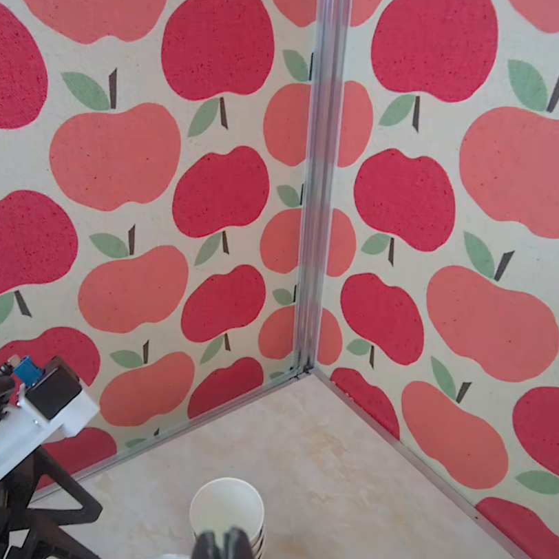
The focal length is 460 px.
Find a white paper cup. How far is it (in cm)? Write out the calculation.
Position in the image: (228, 504)
Edges: (194, 497), (263, 526)
Span in pixels = √((263 - 194)² + (526 - 497)²) = 75 px
True span ≈ 8.9 cm
Distance = focal length × true span / span in pixels = 460 × 8.9 / 75 = 54.6 cm
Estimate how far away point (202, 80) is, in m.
0.67
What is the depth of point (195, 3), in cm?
62.3
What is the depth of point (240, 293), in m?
0.88
